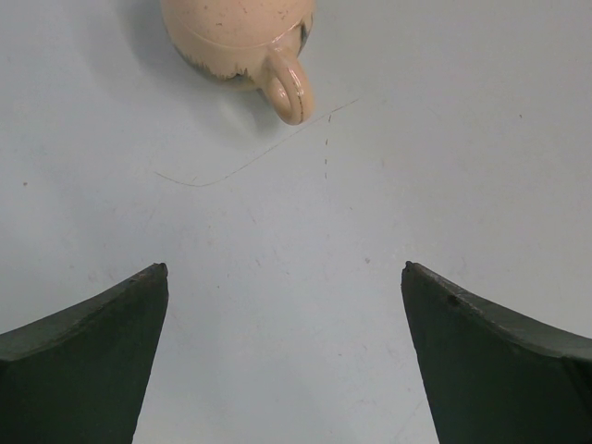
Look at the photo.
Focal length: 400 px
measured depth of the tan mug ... 23.2 centimetres.
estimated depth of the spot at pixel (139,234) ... 28.8 centimetres.
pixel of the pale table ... (497,184)
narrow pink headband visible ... No.
